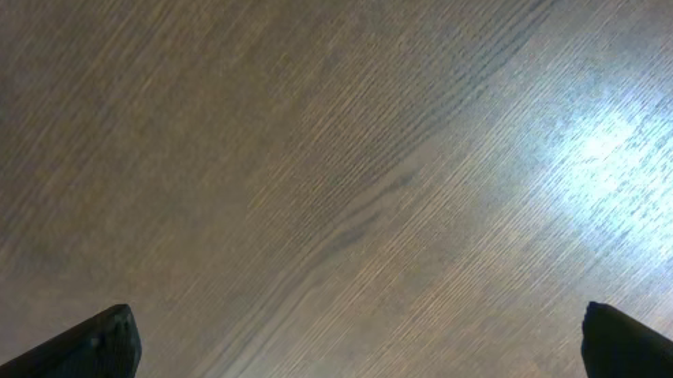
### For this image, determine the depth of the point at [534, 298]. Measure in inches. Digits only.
12.9

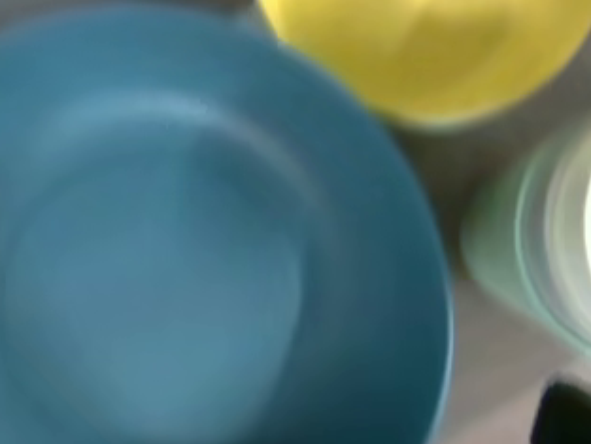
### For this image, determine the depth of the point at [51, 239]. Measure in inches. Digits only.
9.3

